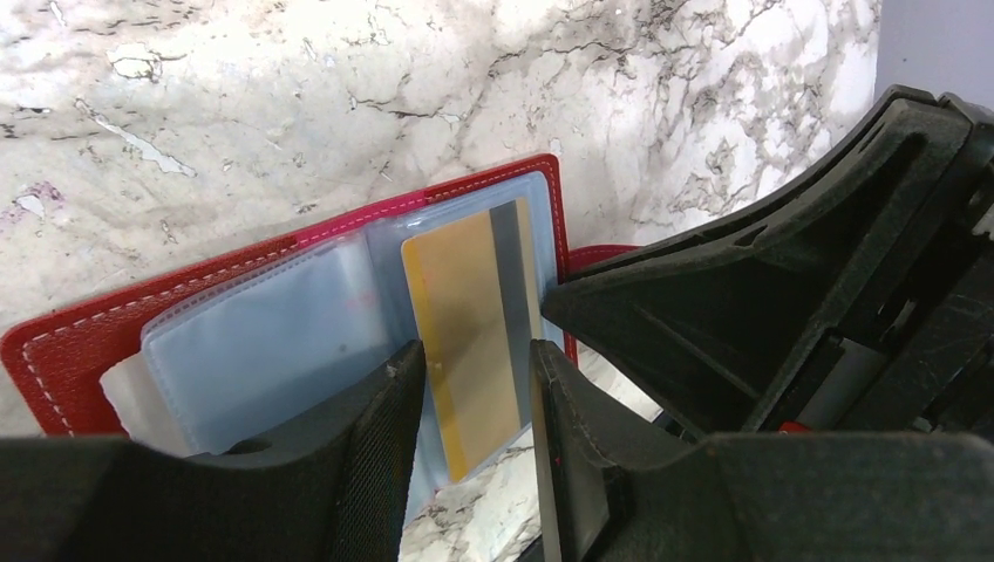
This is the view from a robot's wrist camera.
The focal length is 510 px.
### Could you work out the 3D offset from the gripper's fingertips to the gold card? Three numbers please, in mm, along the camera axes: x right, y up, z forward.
[-2, 28, 9]

